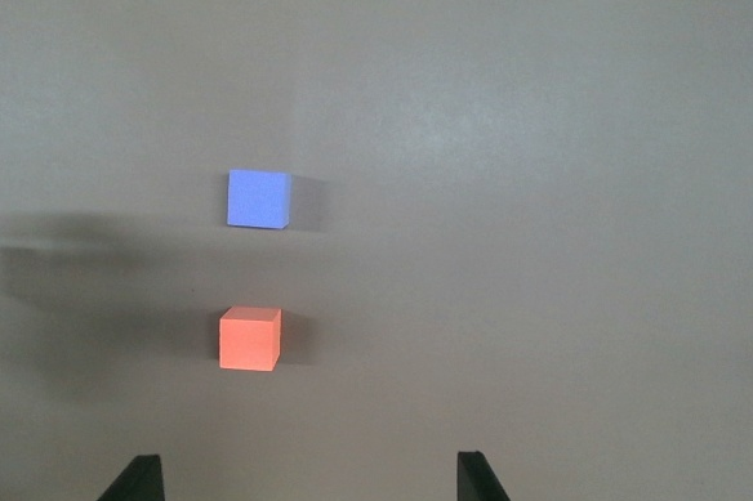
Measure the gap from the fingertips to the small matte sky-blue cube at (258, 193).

Approx. 414 millimetres

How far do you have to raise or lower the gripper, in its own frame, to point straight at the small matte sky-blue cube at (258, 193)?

Up 109 millimetres

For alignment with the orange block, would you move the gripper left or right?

Left

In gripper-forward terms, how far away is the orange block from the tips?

Approx. 406 millimetres

